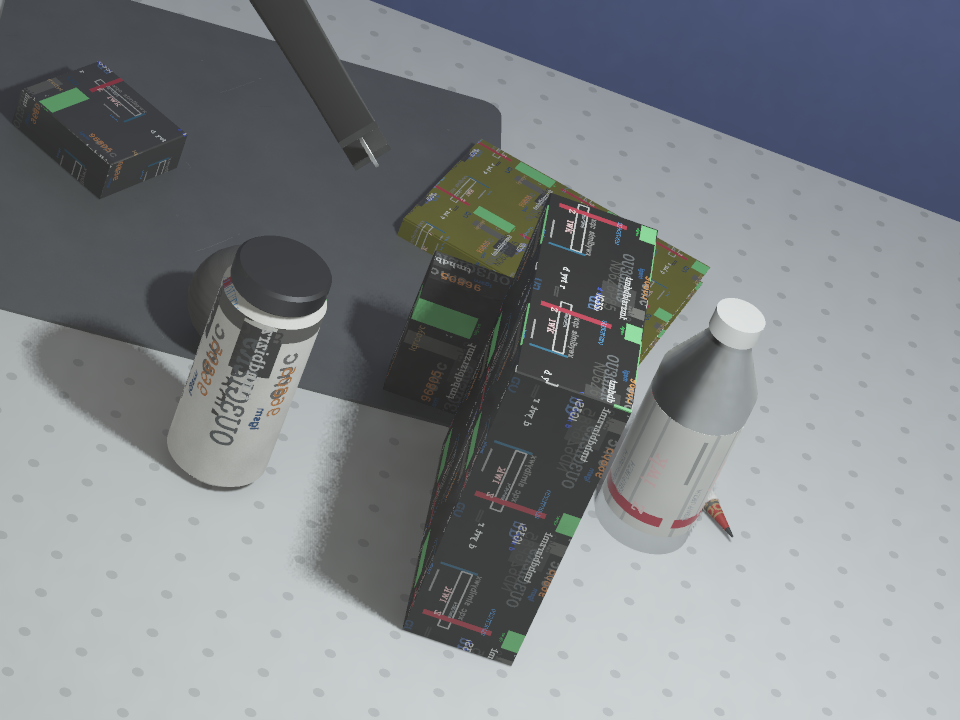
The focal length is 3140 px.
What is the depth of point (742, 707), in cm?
181.4
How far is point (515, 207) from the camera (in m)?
2.083
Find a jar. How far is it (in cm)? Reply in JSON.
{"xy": [249, 361], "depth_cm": 174.5}
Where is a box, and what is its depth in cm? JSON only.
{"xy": [533, 429], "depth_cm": 167.2}
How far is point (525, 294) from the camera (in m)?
1.728
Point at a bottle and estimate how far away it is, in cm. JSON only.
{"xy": [683, 433], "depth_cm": 183.0}
